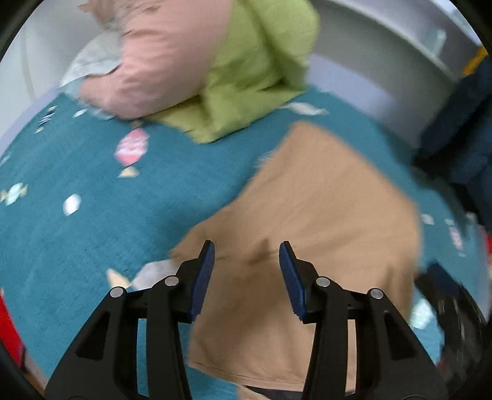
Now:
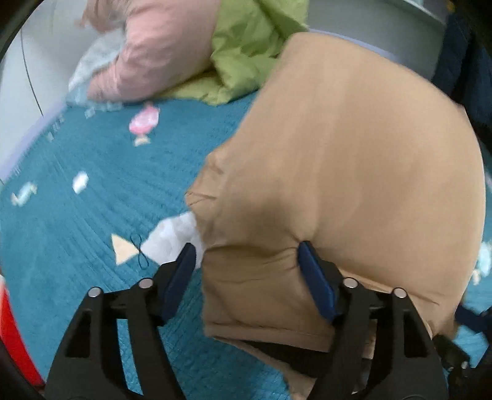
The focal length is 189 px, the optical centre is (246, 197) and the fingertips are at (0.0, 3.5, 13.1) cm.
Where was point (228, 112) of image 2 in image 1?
[209, 156]
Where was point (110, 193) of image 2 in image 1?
[101, 224]
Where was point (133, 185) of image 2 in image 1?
[122, 223]
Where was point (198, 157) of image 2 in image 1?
[179, 206]
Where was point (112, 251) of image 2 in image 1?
[109, 282]
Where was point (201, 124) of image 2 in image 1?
[184, 166]
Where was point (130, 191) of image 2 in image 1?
[119, 228]
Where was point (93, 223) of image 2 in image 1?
[88, 251]
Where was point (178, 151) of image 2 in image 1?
[162, 195]
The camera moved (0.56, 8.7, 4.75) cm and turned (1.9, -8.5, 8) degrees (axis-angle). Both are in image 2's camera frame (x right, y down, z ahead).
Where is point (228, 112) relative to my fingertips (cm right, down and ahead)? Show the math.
Same point in image 1: (209, 156)
Lens distortion: too large to triangulate
Depth by eye: about 30.2 cm
Right of the camera: about -3.0 cm
Down from the camera: about -14.8 cm
Offset = (right, down, depth) - fingertips = (-3.0, -14.8, 30.2) - (0.0, 3.5, 13.1) = (-3.0, -18.3, 17.1) cm
Between the fingers? no
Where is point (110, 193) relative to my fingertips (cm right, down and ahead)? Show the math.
Same point in image 1: (101, 224)
Lens distortion: too large to triangulate
Depth by eye: about 21.0 cm
Right of the camera: about -18.6 cm
Down from the camera: about -0.6 cm
Offset = (right, down, depth) - fingertips = (-18.6, -0.6, 21.0) - (0.0, 3.5, 13.1) = (-18.6, -4.1, 7.9) cm
Between the fingers? no
